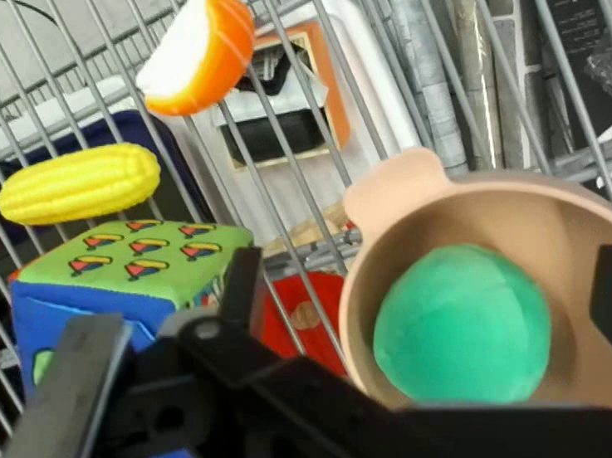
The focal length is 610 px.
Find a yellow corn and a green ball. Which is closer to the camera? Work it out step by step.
Yellow corn: at (88, 183), depth ~ 27.4 cm
Green ball: at (461, 324), depth ~ 20.9 cm
Compare the depths: 20.9 < 27.4
Closer to the camera: green ball
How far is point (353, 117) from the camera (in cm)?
67.9
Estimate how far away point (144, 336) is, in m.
0.22
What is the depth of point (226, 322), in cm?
11.7
